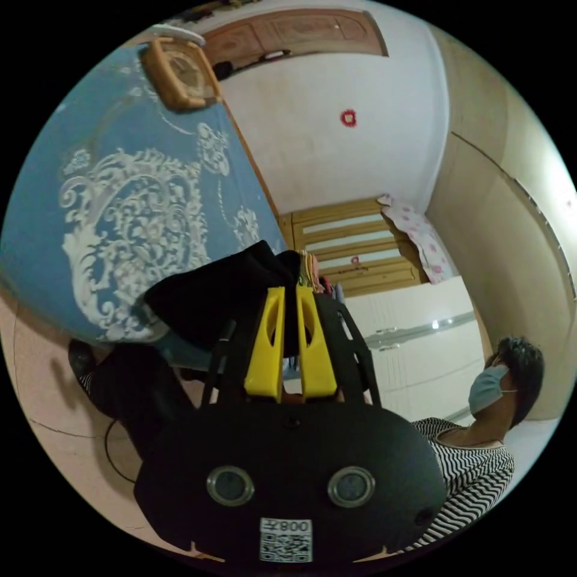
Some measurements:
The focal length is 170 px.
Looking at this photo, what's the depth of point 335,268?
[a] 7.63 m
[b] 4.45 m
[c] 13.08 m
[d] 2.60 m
[d]
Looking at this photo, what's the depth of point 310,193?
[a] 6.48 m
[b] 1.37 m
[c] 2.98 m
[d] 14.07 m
[c]
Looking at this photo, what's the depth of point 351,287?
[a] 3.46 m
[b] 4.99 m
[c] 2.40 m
[c]
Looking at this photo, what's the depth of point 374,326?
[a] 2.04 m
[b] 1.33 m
[a]
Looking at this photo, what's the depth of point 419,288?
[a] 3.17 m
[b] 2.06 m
[b]
